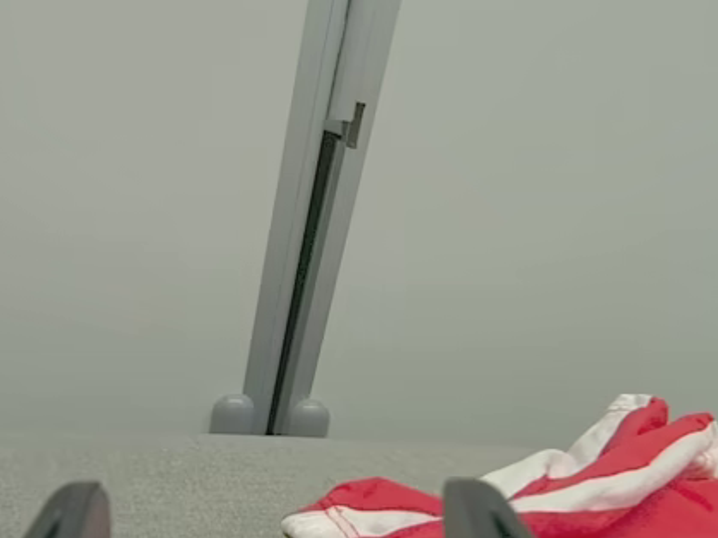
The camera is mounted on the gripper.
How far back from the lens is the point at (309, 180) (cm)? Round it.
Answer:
Approximately 71cm.
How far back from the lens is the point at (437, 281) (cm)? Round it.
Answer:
Approximately 78cm.
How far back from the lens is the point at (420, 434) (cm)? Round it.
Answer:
Approximately 83cm.
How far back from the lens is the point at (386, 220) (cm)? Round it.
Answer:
Approximately 74cm.
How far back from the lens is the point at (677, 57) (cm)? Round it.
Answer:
Approximately 77cm.
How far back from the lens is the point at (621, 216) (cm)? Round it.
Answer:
Approximately 80cm.
